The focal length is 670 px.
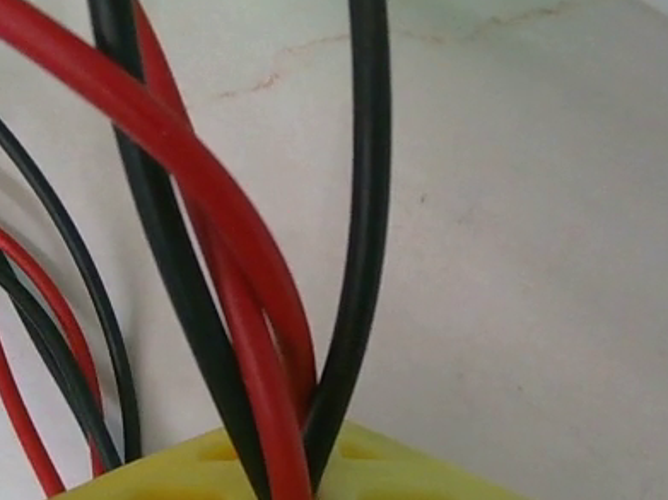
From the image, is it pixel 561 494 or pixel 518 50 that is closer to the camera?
pixel 561 494

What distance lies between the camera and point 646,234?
0.437 ft

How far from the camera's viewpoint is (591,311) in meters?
0.131

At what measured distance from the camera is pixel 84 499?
0.069m

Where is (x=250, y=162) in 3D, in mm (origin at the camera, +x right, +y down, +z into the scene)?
(-18, -19, 142)

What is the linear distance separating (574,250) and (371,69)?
86 mm

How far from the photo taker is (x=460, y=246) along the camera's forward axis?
0.135m

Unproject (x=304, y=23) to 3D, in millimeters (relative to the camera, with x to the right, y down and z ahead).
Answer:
(-7, -51, 149)

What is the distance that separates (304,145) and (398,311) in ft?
0.131

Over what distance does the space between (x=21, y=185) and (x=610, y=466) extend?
0.132 metres

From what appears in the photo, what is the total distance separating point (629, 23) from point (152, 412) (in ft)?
0.417

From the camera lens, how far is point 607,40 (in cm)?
14.3

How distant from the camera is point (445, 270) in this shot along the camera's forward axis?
0.134 m

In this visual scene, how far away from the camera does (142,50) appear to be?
5.4 centimetres

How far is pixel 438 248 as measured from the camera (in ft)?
0.444

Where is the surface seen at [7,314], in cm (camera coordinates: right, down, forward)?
(-6.9, 1.4, 13.9)

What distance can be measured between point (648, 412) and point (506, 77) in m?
0.070

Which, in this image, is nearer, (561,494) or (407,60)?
(561,494)

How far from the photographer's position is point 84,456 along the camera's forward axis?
0.131 meters
